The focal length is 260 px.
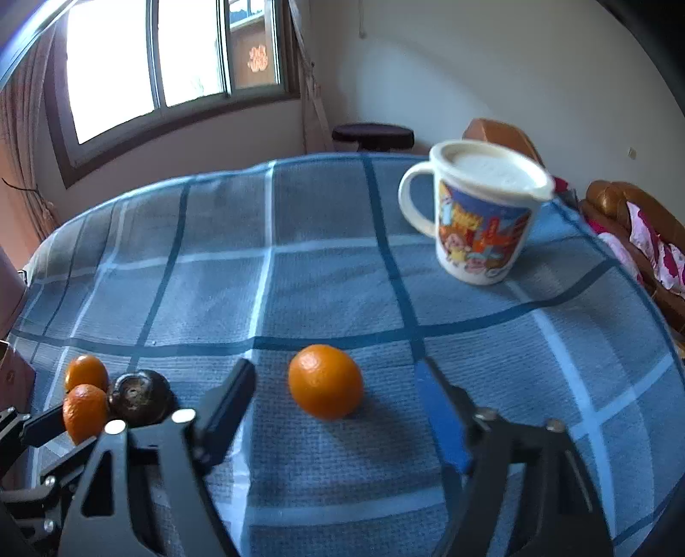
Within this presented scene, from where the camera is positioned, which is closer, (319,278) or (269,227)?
(319,278)

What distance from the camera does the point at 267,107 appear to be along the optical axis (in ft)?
4.959

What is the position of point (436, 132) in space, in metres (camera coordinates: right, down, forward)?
(0.865, -1.366, 1.802)

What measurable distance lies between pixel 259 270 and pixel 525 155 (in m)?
1.123

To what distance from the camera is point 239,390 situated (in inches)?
3.66

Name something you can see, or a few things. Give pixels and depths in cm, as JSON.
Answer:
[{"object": "dark fruit", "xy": [139, 393], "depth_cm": 11.0}]

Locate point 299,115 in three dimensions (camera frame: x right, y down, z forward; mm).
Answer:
(-297, -1509, 1847)

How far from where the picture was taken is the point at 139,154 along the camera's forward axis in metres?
0.867

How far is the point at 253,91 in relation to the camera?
140.8 centimetres

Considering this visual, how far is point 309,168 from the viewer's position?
0.249 m

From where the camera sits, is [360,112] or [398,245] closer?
[398,245]

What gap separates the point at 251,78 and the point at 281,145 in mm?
636

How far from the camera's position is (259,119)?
1499 millimetres

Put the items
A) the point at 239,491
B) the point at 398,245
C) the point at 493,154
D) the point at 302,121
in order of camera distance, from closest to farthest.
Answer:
the point at 239,491 → the point at 493,154 → the point at 398,245 → the point at 302,121

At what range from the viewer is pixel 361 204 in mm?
243

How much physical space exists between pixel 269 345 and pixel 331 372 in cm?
5.7

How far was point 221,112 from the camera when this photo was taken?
3.928 ft

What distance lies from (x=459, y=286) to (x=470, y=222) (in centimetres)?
5.9
